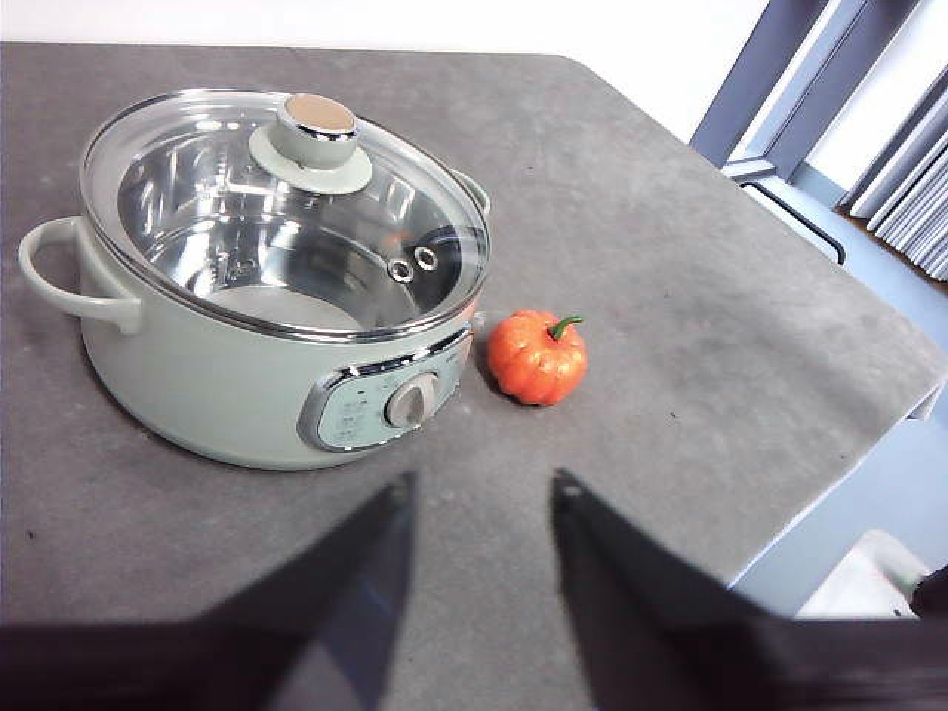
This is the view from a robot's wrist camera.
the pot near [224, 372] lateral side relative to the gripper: Left.
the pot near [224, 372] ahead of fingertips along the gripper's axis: 0.214 m.
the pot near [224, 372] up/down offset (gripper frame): 0.060 m down.
